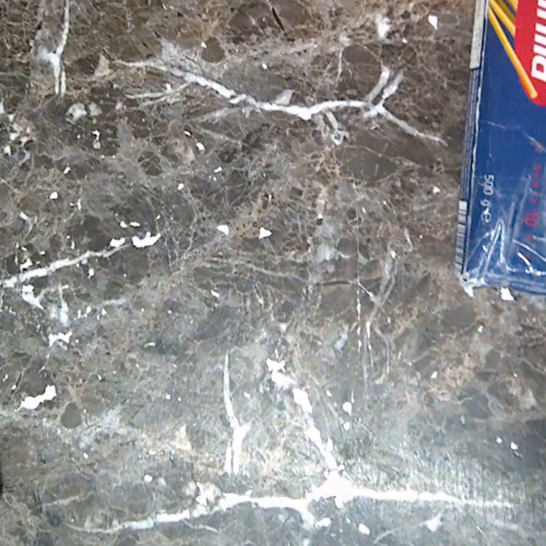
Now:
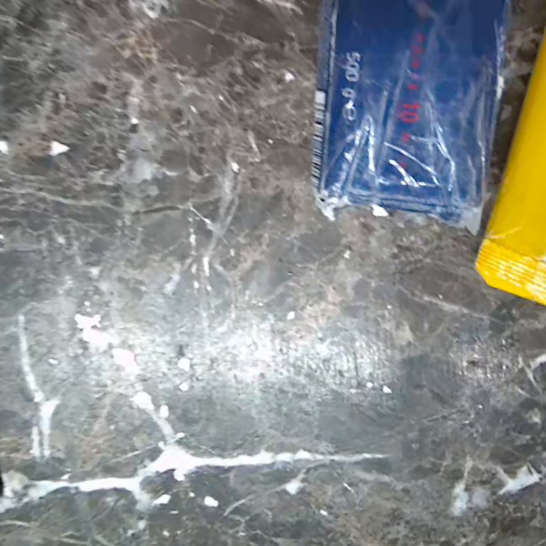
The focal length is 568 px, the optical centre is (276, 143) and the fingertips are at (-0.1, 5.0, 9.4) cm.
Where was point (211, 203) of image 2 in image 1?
[374, 280]
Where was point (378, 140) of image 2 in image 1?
[508, 237]
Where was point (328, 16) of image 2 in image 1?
[469, 149]
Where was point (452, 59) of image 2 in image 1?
out of view
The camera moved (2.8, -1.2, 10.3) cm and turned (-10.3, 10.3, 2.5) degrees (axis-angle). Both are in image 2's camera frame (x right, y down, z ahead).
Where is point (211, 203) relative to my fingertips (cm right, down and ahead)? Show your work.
In image 1: (374, 280)
Lens distortion: small
With the camera's turn undone = (374, 280) rotated by (10.3, -10.3, -2.5) degrees = (273, 172)
Parallax in x = 273 - 211 = 62 px
Pixels from centre = 273 - 276 = -3 px
Depth = (focal length * move right - pixels from centre * move ahead) / parallax = (568 * 2.8 - (-3) * 10.3) / 62 = (1590.4 - (-30.9)) / 62 = 1621.3 / 62 = 26.1 cm
Right of the camera ≈ -3.0 cm
Down from the camera ≈ 2.6 cm
Offset = (right, down, depth) - fingertips = (-3.0, 2.6, 26.1) - (-0.1, 5.0, 9.4) = (-2.9, -2.4, 16.7) cm
Between the fingers? no
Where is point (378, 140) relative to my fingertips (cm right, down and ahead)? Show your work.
In image 1: (508, 237)
Lens distortion: small
With the camera's turn undone = (508, 237) rotated by (10.3, -10.3, -2.5) degrees = (395, 124)
Parallax in x = 395 - 378 = 17 px
Pixels from centre = 395 - 276 = 119 px
Depth = (focal length * move right - pixels from centre * move ahead) / parallax = (568 * 2.8 - 119 * 10.3) / 17 = (1590.4 - 1225.7) / 17 = 364.7 / 17 = 21.5 cm
Right of the camera = (x - centre x) * depth / focal length = (378 - 276) * 21.5 / 568 = 3.9 cm
Down from the camera = (y - centre y) * depth / focal length = (140 - 143) * 21.5 / 568 = -0.1 cm
Offset = (right, down, depth) - fingertips = (3.9, -0.1, 21.5) - (-0.1, 5.0, 9.4) = (4.0, -5.1, 12.1) cm
Between the fingers? no
